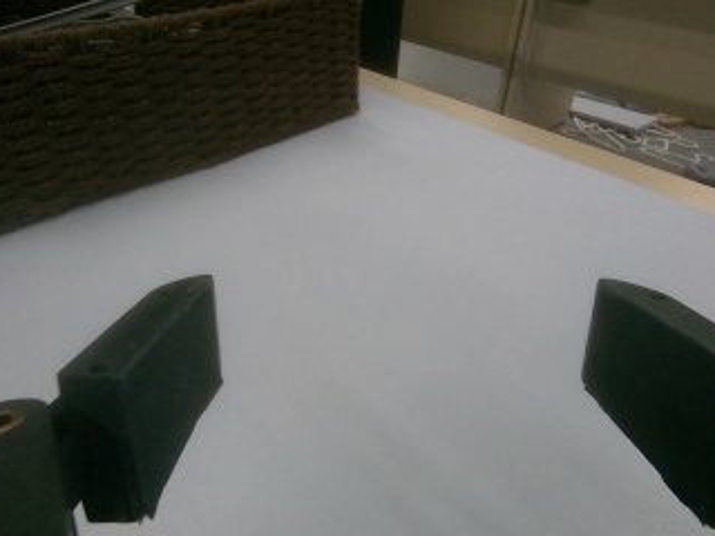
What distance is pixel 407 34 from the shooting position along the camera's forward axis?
2.04 metres

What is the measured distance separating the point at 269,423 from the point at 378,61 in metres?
1.53

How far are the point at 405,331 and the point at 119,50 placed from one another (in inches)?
10.85

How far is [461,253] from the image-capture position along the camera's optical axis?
33.6 cm

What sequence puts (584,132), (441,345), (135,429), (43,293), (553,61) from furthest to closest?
(584,132) → (553,61) → (43,293) → (441,345) → (135,429)

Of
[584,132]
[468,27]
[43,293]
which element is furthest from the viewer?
[584,132]

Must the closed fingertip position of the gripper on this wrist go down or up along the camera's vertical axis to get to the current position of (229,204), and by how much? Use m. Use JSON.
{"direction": "up", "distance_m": 0.056}

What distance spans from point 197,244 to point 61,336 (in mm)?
102

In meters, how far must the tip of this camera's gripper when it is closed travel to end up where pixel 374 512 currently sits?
0.13

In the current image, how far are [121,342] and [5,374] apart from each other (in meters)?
0.23

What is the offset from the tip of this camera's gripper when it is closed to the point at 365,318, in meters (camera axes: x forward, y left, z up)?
(0.173, 0.004, -0.023)

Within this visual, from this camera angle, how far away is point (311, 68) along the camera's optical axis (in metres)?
0.46

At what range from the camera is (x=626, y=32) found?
1.46 meters

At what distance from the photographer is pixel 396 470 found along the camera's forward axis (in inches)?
8.37

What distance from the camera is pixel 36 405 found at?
0.213 ft

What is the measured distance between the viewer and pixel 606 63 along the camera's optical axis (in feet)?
5.06

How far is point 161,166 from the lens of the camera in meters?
0.39

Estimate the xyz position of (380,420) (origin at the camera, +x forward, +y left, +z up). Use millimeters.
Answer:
(231, -11, -73)

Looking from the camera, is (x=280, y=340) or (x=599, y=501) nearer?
(x=599, y=501)

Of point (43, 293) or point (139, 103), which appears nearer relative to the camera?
point (43, 293)

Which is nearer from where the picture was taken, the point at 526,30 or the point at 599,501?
the point at 599,501

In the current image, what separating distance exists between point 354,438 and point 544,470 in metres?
0.09

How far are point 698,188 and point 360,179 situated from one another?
0.32 m

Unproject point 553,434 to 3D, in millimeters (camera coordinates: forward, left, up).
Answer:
(228, -92, -78)

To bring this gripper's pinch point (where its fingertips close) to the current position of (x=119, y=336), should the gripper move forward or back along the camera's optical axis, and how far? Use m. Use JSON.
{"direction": "back", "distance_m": 0.038}

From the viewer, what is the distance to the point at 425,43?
2.00 m

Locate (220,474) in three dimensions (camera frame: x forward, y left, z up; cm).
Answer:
(20.9, 5.9, -8.9)
